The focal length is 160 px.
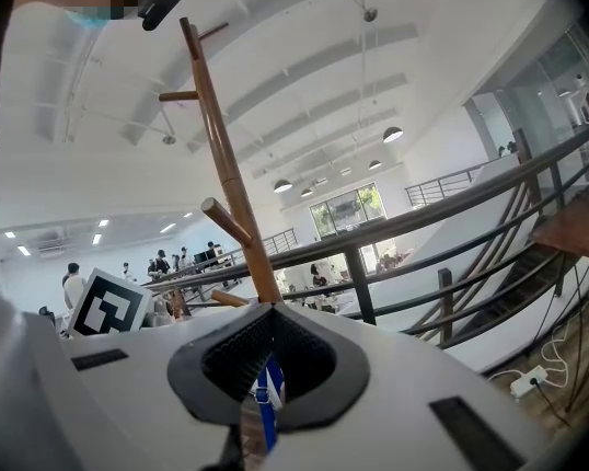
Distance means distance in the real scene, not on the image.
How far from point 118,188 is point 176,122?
1.648 m

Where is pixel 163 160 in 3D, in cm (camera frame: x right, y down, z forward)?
(-276.3, -160.0, 270.3)

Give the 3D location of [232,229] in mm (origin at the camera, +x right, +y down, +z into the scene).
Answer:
(-68, -6, 174)

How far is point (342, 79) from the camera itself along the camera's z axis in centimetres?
253.9

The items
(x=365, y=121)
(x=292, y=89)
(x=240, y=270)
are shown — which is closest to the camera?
(x=240, y=270)

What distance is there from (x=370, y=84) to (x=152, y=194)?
5199mm

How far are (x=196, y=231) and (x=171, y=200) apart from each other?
2.132 m

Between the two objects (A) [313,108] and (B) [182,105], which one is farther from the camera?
(A) [313,108]

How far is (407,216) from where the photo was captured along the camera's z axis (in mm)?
649

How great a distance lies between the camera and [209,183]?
376.5 cm

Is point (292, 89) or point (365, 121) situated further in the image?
point (365, 121)

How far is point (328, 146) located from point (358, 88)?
6.638 ft

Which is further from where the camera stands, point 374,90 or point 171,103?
point 374,90

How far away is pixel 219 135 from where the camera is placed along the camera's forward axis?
0.206m

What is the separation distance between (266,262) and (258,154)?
15.540ft

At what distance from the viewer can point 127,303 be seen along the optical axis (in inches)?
3.63

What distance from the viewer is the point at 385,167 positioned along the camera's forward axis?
4.969 meters

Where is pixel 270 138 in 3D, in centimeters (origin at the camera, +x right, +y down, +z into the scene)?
(-55.4, -247.0, 381.7)

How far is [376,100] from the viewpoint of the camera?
319.3 centimetres

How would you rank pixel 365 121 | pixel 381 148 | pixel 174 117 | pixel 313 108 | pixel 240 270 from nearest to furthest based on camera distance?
pixel 240 270
pixel 174 117
pixel 313 108
pixel 365 121
pixel 381 148

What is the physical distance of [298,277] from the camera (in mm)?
6538

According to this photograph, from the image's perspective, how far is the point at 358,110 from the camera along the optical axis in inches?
137.59

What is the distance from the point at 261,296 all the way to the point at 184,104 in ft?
10.628
